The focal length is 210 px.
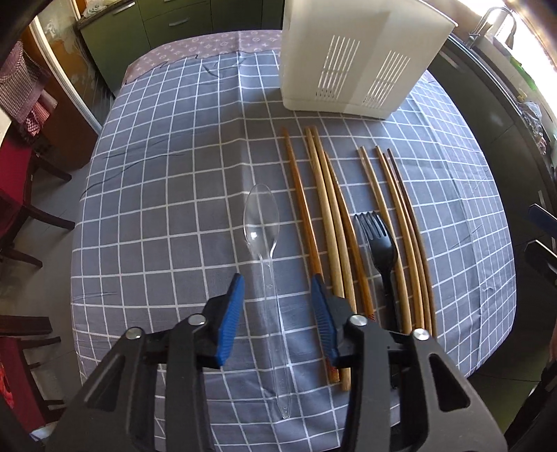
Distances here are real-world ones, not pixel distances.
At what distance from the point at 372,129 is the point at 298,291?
0.188 metres

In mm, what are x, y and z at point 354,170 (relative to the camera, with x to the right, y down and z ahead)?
(73, -54, 186)

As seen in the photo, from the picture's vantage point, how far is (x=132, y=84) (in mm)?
210

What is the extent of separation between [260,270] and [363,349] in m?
0.105

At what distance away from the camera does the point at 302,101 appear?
18.7 centimetres

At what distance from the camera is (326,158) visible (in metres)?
0.185

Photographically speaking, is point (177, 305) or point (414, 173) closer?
point (177, 305)

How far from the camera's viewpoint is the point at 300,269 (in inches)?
6.22

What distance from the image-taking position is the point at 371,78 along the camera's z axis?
15.1cm

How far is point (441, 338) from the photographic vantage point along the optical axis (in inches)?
5.79

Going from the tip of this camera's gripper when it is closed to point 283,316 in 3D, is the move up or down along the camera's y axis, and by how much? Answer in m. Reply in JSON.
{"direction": "down", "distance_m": 0.030}

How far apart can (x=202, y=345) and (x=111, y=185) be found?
7.49 inches

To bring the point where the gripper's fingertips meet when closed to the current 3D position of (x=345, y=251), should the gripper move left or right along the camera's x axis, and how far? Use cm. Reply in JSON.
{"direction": "right", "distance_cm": 5.4}

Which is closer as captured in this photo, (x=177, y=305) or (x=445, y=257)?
(x=177, y=305)

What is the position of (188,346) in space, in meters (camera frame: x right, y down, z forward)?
(-0.030, 0.041, 0.060)

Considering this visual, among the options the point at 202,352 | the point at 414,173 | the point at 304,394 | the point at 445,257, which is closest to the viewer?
the point at 202,352

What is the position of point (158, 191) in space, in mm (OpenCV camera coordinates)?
(-104, -32, 167)

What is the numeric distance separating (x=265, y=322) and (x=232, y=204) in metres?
0.095

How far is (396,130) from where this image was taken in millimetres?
210

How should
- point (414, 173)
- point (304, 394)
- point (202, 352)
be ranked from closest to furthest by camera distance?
point (202, 352) < point (304, 394) < point (414, 173)

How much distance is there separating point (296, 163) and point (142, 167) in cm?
14.8

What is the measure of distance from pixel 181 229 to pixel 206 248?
0.087ft

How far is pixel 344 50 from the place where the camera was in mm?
123

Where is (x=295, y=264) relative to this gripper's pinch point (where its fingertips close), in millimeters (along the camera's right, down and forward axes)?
(15, -8, 29)

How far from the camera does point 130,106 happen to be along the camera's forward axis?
0.196 metres

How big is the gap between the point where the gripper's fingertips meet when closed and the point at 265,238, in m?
0.043

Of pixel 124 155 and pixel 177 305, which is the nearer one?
pixel 177 305
